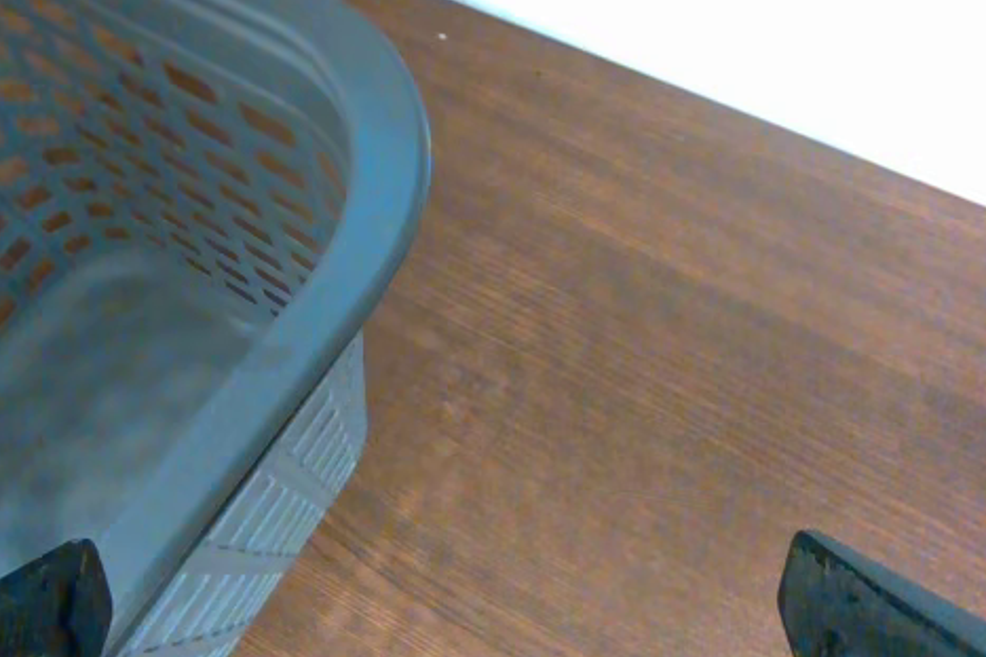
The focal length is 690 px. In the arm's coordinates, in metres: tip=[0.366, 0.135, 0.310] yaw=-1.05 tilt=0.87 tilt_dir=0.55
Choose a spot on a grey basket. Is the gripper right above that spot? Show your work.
Grey basket: at (102, 136)
Going straight down, the gripper lands at: (466, 619)
Gap right in the image ≈ -0.180 m
Gap up in the image ≈ 0.220 m
Image right, in the arm's axes = (cos(yaw), sin(yaw)) = (cos(-1.05), sin(-1.05)) = (0.498, -0.867)
Image up, in the arm's axes = (-sin(yaw), cos(yaw)) = (0.867, 0.498)
Move = gap right * image right + gap up * image up = -0.180 * (0.498, -0.867) + 0.220 * (0.867, 0.498) = (0.101, 0.266) m
Goal = tip + move = (0.366, 0.135) + (0.101, 0.266) = (0.467, 0.401) m
Distance to move = sqrt(0.101^2 + 0.266^2) = 0.285 m
Lined up (within 0.02 m)? 0.285 >= 0.02, so no
